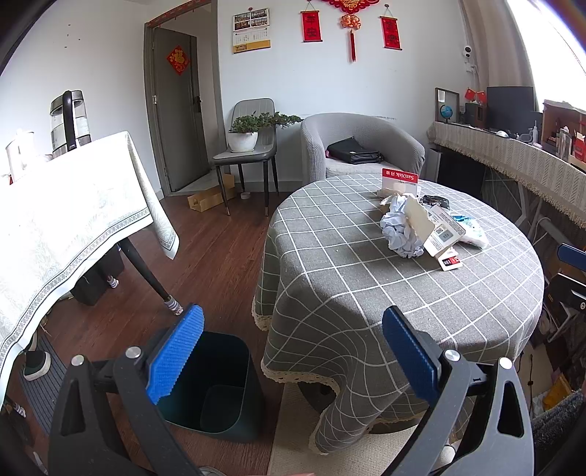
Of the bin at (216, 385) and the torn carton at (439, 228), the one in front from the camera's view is the torn carton.
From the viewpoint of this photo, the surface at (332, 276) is 8.8 inches away.
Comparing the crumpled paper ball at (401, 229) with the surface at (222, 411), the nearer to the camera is the crumpled paper ball at (401, 229).
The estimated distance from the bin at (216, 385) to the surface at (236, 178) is 66.6 inches.
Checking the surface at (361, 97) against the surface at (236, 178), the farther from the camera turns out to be the surface at (236, 178).
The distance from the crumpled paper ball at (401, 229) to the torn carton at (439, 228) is 2.0 inches.
